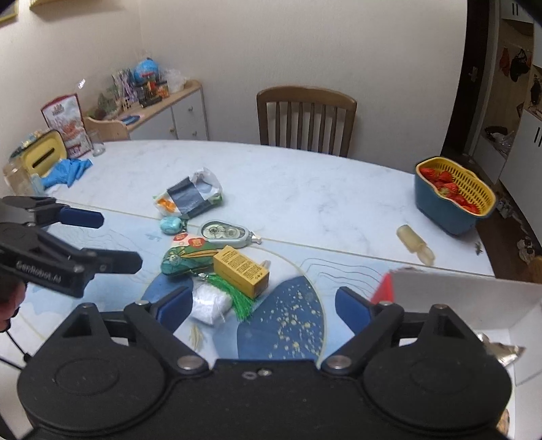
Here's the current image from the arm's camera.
At what distance from the camera does the surface at (191, 238) appear? Round it. Tell me briefly.
=> Depth: 34 cm.
Can you tell how far the surface at (462, 156) is from the camera? Round it. Tell me briefly.
=> About 213 cm from the camera.
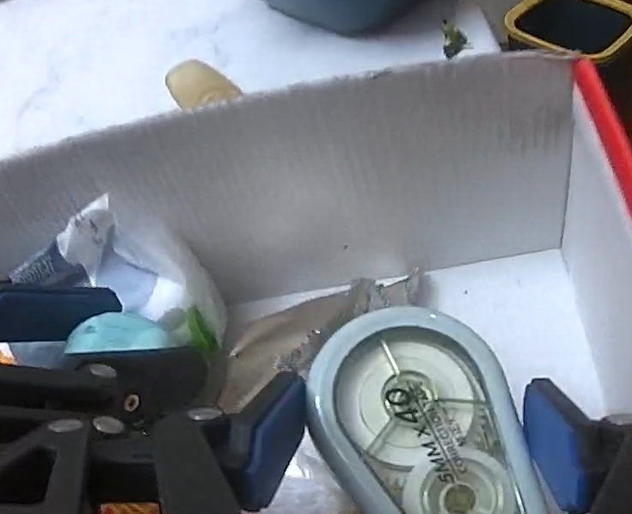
At what distance from the camera does the surface at (536, 466) appear? Round it. Tell me briefly.
=> Depth: 13 cm.
Can you tell how far the surface at (391, 239) is from the camera? Round it. Tell me briefly.
=> About 27 cm from the camera.
